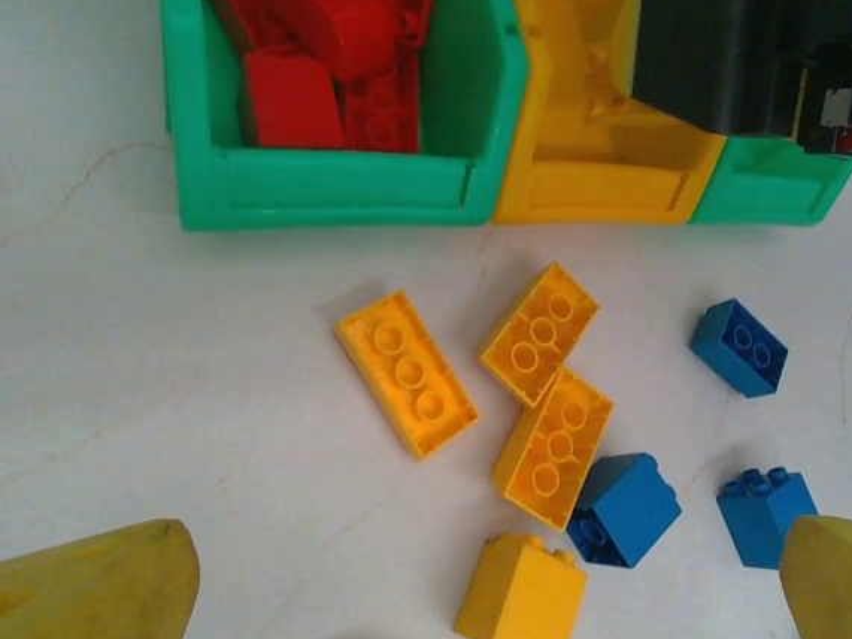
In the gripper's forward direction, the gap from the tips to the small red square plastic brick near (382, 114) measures 19.2 cm.
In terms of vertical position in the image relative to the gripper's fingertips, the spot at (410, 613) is further down.
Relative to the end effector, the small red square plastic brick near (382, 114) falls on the left.
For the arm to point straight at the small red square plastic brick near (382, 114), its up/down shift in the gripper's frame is 4.7 cm up.
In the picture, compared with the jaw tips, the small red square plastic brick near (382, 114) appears higher.
